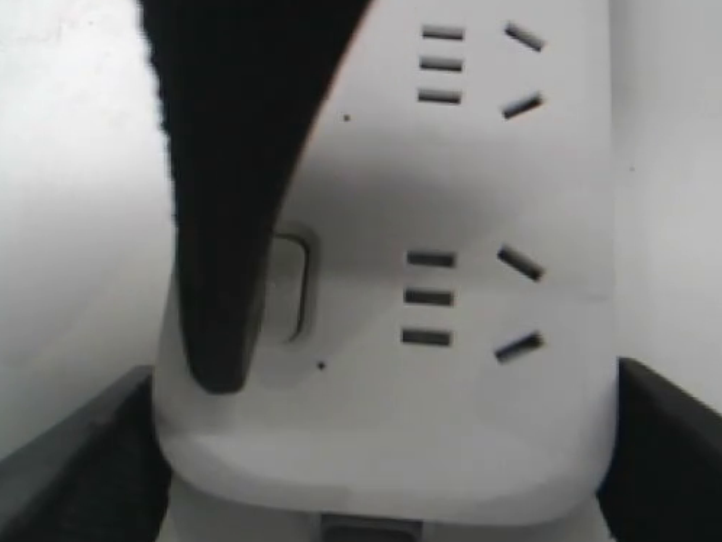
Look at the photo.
> Roughly how far is the end switch @ (297, 287) from the spot at pixel (55, 255) in the actual scene? Roughly is fine.
Straight line: 6 cm.
> What's the depth to the end switch @ (297, 287)? Roughly is fine.
The depth is 10 cm.
> Depth to the strip @ (498, 416), please. Roughly is fine.
It's about 10 cm away.
